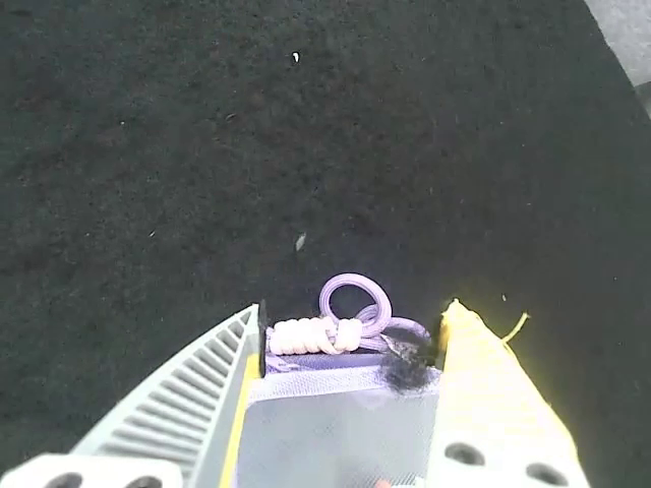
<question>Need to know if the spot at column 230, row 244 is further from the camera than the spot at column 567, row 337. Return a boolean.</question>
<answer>False</answer>
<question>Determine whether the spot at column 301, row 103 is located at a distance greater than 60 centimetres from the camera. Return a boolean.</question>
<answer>False</answer>
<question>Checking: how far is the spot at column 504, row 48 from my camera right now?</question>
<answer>31.7 centimetres or so.</answer>
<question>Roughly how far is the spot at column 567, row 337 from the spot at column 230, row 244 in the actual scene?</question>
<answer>22.7 centimetres</answer>
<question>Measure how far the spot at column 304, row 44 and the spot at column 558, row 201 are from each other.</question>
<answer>Around 19.9 centimetres, point to point.</answer>
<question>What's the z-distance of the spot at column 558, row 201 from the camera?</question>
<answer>It's about 31.5 centimetres away.</answer>
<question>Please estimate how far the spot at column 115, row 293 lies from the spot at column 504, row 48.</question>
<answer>Around 29.1 centimetres.</answer>
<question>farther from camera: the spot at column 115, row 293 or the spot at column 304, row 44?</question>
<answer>Farther: the spot at column 304, row 44</answer>
